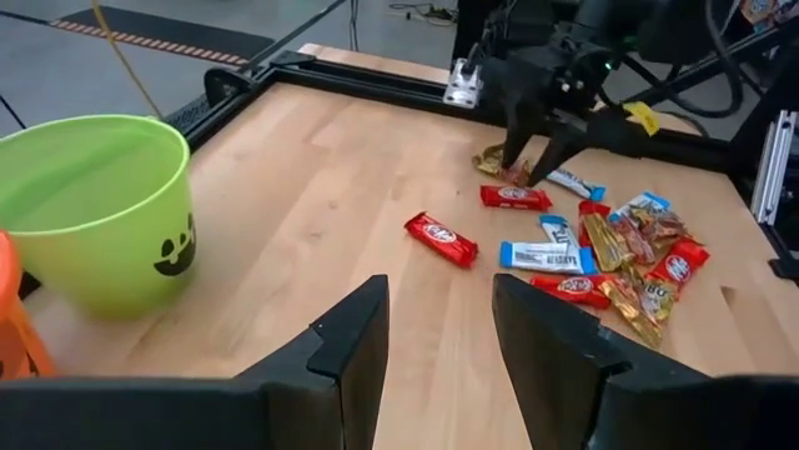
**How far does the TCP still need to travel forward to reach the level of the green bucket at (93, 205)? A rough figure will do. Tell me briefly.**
25 cm.

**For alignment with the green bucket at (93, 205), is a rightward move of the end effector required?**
no

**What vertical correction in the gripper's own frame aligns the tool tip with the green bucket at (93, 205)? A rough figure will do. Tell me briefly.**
Shift 5 cm down.

